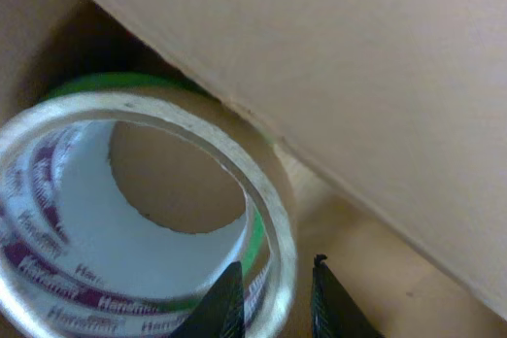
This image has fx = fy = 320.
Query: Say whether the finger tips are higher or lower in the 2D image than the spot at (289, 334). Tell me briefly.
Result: The finger tips are higher in the 2D image.
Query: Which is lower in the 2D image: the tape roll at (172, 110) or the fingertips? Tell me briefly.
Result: In the 2D image, the fingertips appear lower than the tape roll at (172, 110).
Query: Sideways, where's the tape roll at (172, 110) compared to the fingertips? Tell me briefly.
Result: Approximately 2.4cm to the left.
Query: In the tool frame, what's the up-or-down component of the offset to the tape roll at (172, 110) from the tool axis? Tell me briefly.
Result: Around 5.2cm up, I think.
